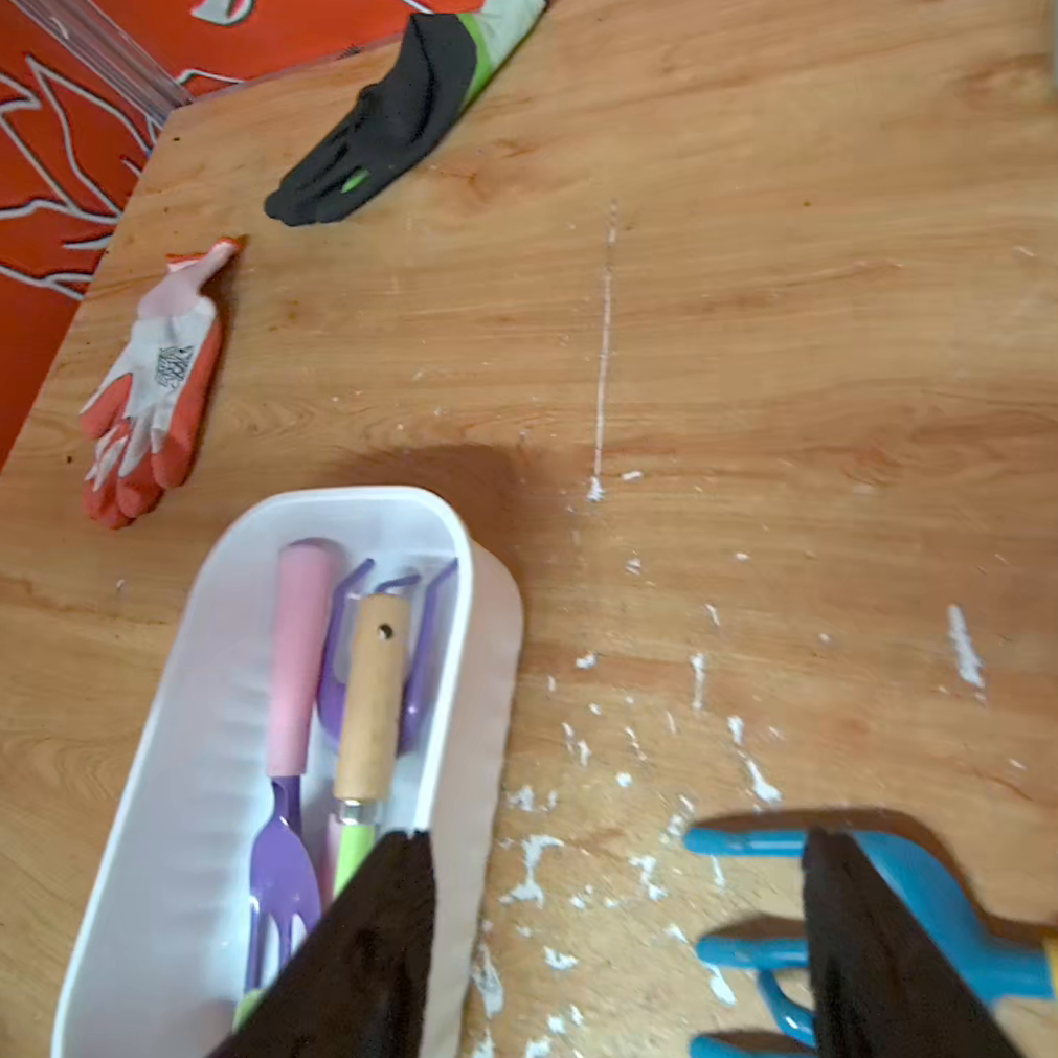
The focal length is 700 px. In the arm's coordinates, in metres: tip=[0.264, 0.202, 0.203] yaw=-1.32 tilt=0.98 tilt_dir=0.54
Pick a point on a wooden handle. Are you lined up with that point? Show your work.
Wooden handle: at (369, 737)
Going straight down, the gripper lands at: (844, 858)
Error right in the image ≈ -0.187 m
Error up in the image ≈ 0.042 m
Image right, in the arm's axes = (cos(yaw), sin(yaw)) = (cos(-1.32), sin(-1.32)) = (0.248, -0.969)
Image up, in the arm's axes = (-sin(yaw), cos(yaw)) = (0.969, 0.248)
Move = error right × image right + error up × image up = -0.187 × (0.248, -0.969) + 0.042 × (0.969, 0.248) = (-0.006, 0.192) m
Goal = tip + move = (0.264, 0.202) + (-0.006, 0.192) = (0.258, 0.394) m
Distance to move = √((-0.006)² + 0.192²) = 0.192 m
Lined up (within 0.02 m)? 0.192 ≥ 0.02, so no
